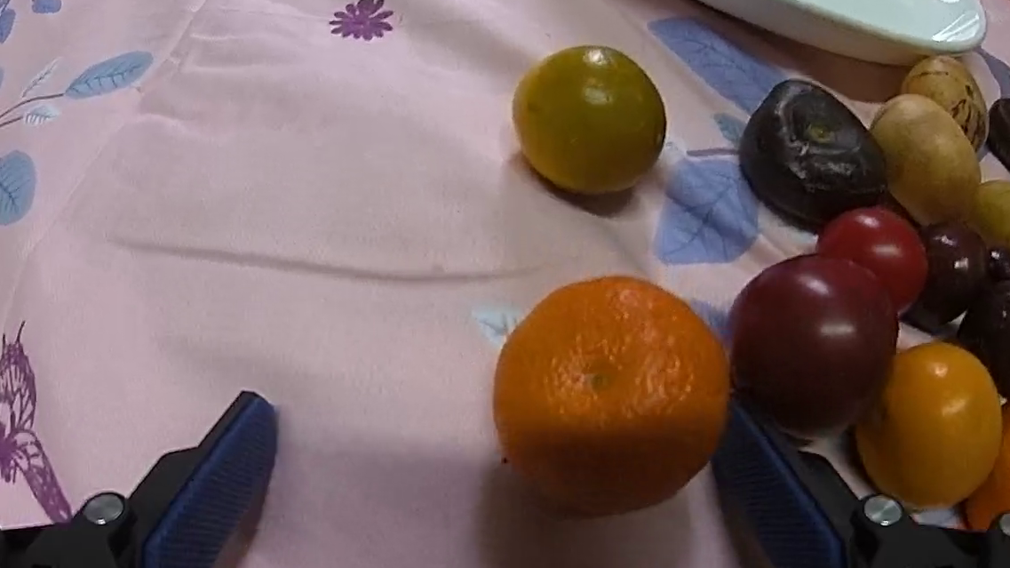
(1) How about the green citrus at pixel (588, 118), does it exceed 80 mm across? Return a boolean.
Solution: False
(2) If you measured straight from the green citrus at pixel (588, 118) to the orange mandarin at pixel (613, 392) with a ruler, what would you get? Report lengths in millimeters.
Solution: About 66 mm apart.
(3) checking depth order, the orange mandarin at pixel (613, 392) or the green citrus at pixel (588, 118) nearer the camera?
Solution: The orange mandarin is closer.
